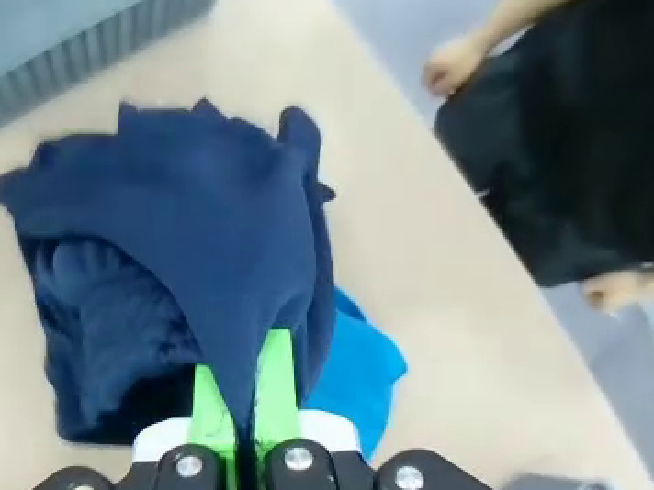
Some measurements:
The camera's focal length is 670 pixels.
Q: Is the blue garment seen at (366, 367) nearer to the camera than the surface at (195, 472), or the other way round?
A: the surface at (195, 472)
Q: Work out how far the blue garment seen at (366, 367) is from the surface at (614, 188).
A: about 13.6 inches
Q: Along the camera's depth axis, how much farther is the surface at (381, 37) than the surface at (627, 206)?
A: about 37.9 inches
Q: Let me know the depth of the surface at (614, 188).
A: about 27.5 inches
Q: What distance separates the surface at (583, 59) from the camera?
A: about 27.2 inches
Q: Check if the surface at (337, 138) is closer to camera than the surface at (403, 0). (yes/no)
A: yes
